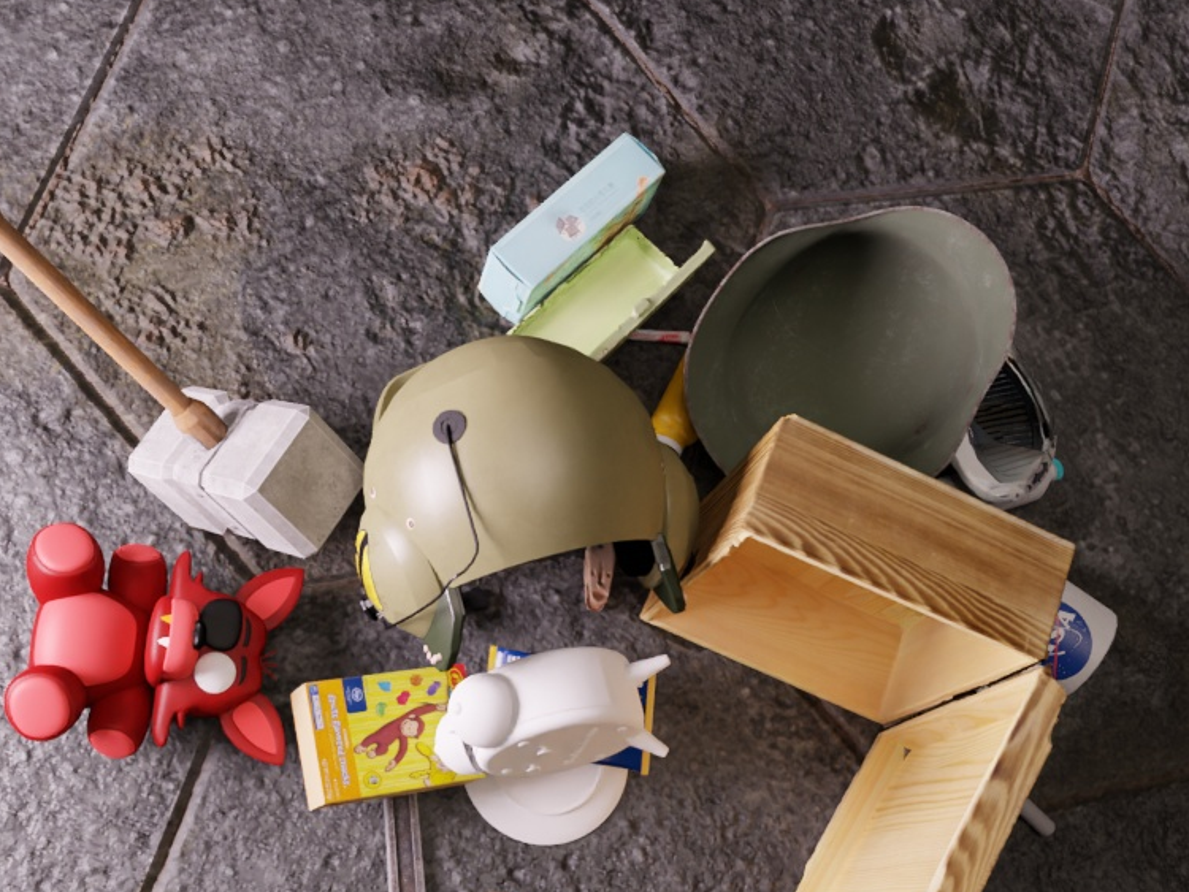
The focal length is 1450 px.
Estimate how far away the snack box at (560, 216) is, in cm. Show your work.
Opposite edges: (486, 300), (654, 154)
True size: about 18.9 cm
Size in pixels = sqrt((654 - 486)^2 + (300 - 154)^2) = 223 px
Depth = focal length * true size / size in pixels = 1450 * 18.9 / 223 = 122.9 cm
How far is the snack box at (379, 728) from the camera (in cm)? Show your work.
Opposite edges: (291, 700), (465, 674)
True size: about 13.2 cm
Size in pixels = sqrt((465 - 291)^2 + (700 - 674)^2) = 176 px
Depth = focal length * true size / size in pixels = 1450 * 13.2 / 176 = 108.8 cm
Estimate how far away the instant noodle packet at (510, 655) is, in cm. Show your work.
Opposite edges: (485, 661), (656, 687)
True size: about 13.6 cm
Size in pixels = sqrt((656 - 485)^2 + (687 - 661)^2) = 173 px
Depth = focal length * true size / size in pixels = 1450 * 13.6 / 173 = 114.0 cm
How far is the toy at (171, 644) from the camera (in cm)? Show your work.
Opposite edges: (4, 690), (285, 736)
True size: about 20.7 cm
Size in pixels = sqrt((285 - 4)^2 + (736 - 690)^2) = 285 px
Depth = focal length * true size / size in pixels = 1450 * 20.7 / 285 = 105.3 cm
